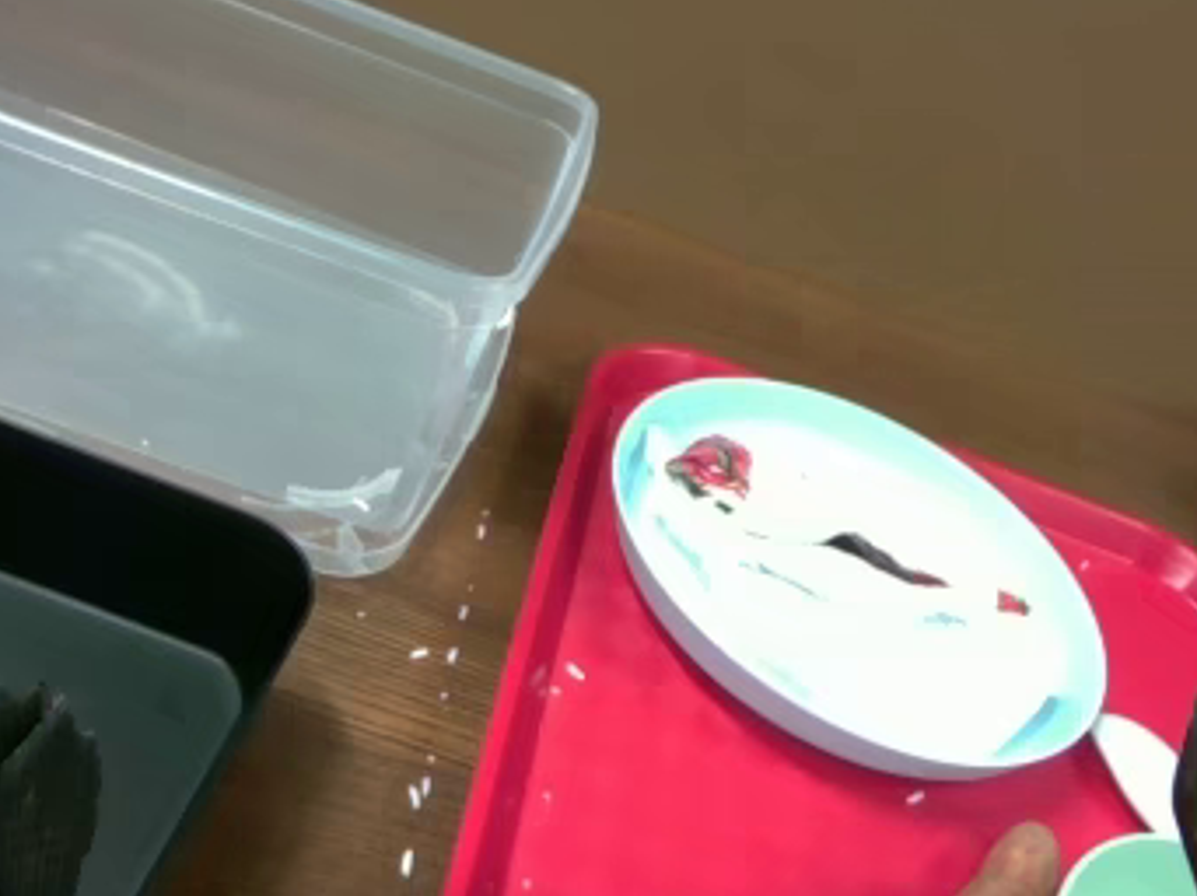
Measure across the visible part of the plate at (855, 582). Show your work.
Physical size ≈ 18.2 cm
Edges: (620, 429), (1081, 735)
Size in pixels = √((1081 − 620)² + (735 − 429)²) = 553 px
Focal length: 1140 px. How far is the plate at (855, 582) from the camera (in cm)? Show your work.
Depth = focal length × physical size / size in pixels = 1140 × 18.2 / 553 = 37.5 cm
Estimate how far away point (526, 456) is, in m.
0.413
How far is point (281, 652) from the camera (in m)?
0.266
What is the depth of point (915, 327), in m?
0.636
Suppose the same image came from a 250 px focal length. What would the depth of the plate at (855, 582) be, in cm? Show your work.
Depth = focal length × physical size / size in pixels = 250 × 18.2 / 553 = 8.2 cm
